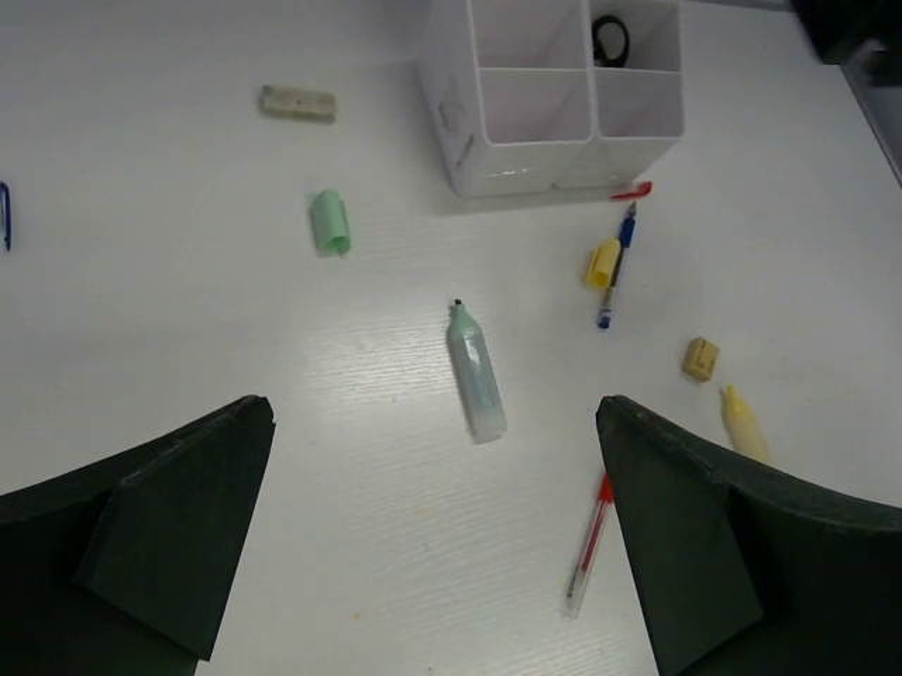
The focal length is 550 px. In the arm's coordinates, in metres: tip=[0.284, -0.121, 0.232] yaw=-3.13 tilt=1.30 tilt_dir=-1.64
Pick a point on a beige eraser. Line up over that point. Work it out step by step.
Beige eraser: at (699, 362)
Going straight down, the gripper lands at: (339, 502)
Gap right in the image ≈ 0.286 m
Gap up in the image ≈ 0.122 m
Image right, in the arm's axes = (cos(yaw), sin(yaw)) = (cos(-3.13), sin(-3.13)) = (-1.000, -0.012)
Image up, in the arm's axes = (-sin(yaw), cos(yaw)) = (0.012, -1.000)
Move = gap right * image right + gap up * image up = 0.286 * (-1.000, -0.012) + 0.122 * (0.012, -1.000) = (-0.285, -0.125) m
Goal = tip + move = (0.284, -0.121) + (-0.285, -0.125) = (-0.001, -0.246) m
Distance to move = sqrt((-0.285)^2 + (-0.125)^2) = 0.311 m
Lined up before moving (within 0.02 m)? 0.311 >= 0.02, so no
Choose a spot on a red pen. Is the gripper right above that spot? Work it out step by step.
Red pen: at (584, 566)
Going straight down, the gripper lands at: (339, 502)
Gap right in the image ≈ 0.170 m
Gap up in the image ≈ -0.037 m
Image right, in the arm's axes = (cos(yaw), sin(yaw)) = (cos(-3.13), sin(-3.13)) = (-1.000, -0.012)
Image up, in the arm's axes = (-sin(yaw), cos(yaw)) = (0.012, -1.000)
Move = gap right * image right + gap up * image up = 0.170 * (-1.000, -0.012) + (-0.037) * (0.012, -1.000) = (-0.170, 0.035) m
Goal = tip + move = (0.284, -0.121) + (-0.170, 0.035) = (0.114, -0.086) m
Distance to move = sqrt((-0.170)^2 + 0.035^2) = 0.174 m
Lined up (within 0.02 m)? 0.174 >= 0.02, so no
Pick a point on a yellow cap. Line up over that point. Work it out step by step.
Yellow cap: at (602, 266)
Going straight down, the gripper lands at: (339, 502)
Gap right in the image ≈ 0.194 m
Gap up in the image ≈ 0.191 m
Image right, in the arm's axes = (cos(yaw), sin(yaw)) = (cos(-3.13), sin(-3.13)) = (-1.000, -0.012)
Image up, in the arm's axes = (-sin(yaw), cos(yaw)) = (0.012, -1.000)
Move = gap right * image right + gap up * image up = 0.194 * (-1.000, -0.012) + 0.191 * (0.012, -1.000) = (-0.192, -0.193) m
Goal = tip + move = (0.284, -0.121) + (-0.192, -0.193) = (0.092, -0.314) m
Distance to move = sqrt((-0.192)^2 + (-0.193)^2) = 0.272 m
Lined up before moving (within 0.02 m)? 0.272 >= 0.02, so no
